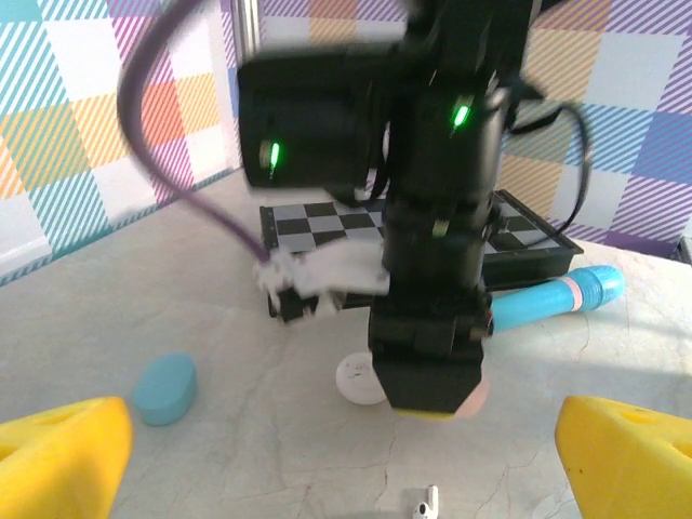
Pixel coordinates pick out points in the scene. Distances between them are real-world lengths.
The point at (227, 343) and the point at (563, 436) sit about 356 millimeters from each other.
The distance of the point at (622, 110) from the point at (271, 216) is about 491 millimeters.
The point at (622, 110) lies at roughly 567 millimeters from the camera.
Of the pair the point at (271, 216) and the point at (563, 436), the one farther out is the point at (271, 216).
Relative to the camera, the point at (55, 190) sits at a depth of 537 millimeters.
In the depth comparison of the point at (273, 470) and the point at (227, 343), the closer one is the point at (273, 470).
